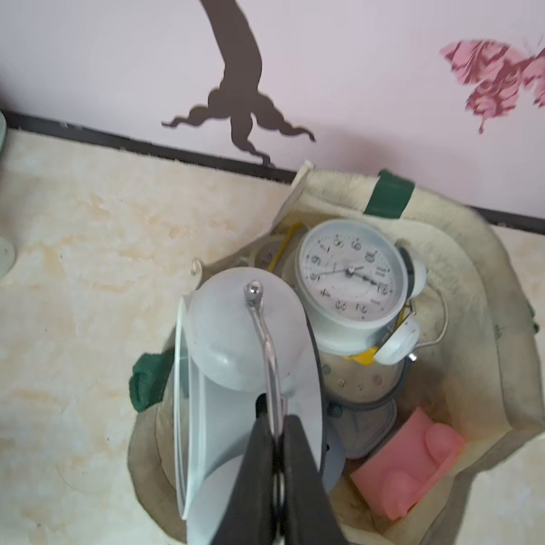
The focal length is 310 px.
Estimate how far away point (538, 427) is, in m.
0.206
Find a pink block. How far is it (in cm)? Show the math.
Position in the image: (406, 463)
Opposite edges: (368, 505), (448, 425)
Apparent size = sqrt((448 - 368)**2 + (505 - 425)**2) = 113 px
True size ~ 11.4 cm
Depth = focal length * true size / apparent size = 310 * 11.4 / 113 = 31.3 cm
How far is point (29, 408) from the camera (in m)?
0.374
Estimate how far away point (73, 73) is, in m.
0.449
